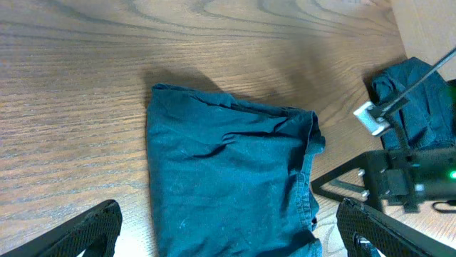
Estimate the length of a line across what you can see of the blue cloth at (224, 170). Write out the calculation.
Physical span ≈ 22.8 cm
Edges: (149, 170), (310, 170)
Span in pixels = 310 - 149 = 161 px
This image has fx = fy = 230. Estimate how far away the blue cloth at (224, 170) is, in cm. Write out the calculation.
Depth = focal length * physical span / span in pixels = 230 * 22.8 / 161 = 32.6 cm
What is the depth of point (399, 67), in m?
0.610
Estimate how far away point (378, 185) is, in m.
0.225
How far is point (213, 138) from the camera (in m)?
0.309
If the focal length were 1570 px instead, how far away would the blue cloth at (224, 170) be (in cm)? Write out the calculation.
Depth = focal length * physical span / span in pixels = 1570 * 22.8 / 161 = 222.3 cm
